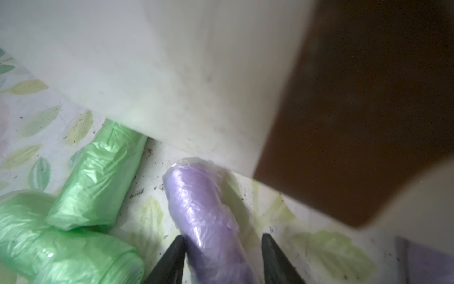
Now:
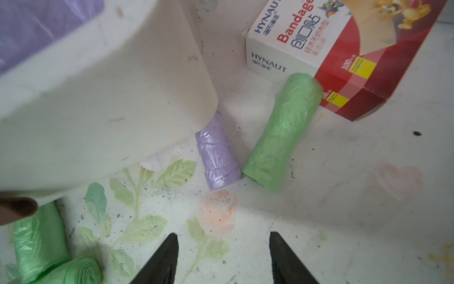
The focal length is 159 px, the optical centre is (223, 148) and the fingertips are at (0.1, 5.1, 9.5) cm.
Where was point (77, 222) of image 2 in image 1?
[153, 186]
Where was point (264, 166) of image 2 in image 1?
out of view
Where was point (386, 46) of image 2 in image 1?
out of view
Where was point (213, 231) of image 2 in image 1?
out of view
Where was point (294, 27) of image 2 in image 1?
out of view
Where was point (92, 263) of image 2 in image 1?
[142, 274]
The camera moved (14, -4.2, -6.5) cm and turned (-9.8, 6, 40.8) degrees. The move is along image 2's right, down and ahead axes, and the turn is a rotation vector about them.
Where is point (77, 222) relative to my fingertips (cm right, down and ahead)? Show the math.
In image 1: (153, 186)
Lens distortion: small
Corrected for the turn = (153, 186) rotated by (9.8, -6, -40.8) degrees = (171, 203)
Shift in x = 171 - 77 = 94 px
Pixels from centre = 171 - 223 = -52 px
Depth = (focal length × move right - pixels from centre × move ahead) / shift = (159 × 14 - (-52) × (-6.5)) / 94 = (2226 - 338) / 94 = 1888 / 94 = 20.1 cm
Right of the camera ≈ -18.5 cm
Down from the camera ≈ 8.7 cm
Offset = (right, down, depth) - fingertips = (-18.5, 8.7, 20.1) - (0.1, 5.1, 9.5) = (-18.6, 3.6, 10.6) cm
Between the fingers? no
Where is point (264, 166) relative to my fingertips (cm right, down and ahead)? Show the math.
In image 1: out of view, so can't triangulate
Estimated depth ≈ 14.2 cm
Right of the camera = (x - centre x) × depth / focal length = (264 - 223) × 14.2 / 159 = 3.7 cm
Down from the camera = (y - centre y) × depth / focal length = (166 - 148) × 14.2 / 159 = 1.6 cm
Offset = (right, down, depth) - fingertips = (3.7, 1.6, 14.2) - (0.1, 5.1, 9.5) = (3.6, -3.5, 4.7) cm
Between the fingers? no
